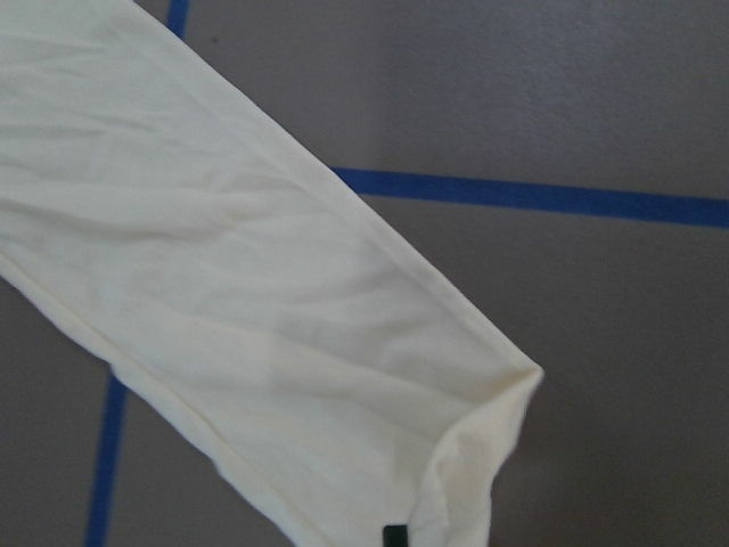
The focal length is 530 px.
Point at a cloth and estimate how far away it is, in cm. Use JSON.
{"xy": [173, 230], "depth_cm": 22.8}
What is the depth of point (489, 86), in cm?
20.7
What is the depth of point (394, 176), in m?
0.21
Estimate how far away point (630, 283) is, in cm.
19.0
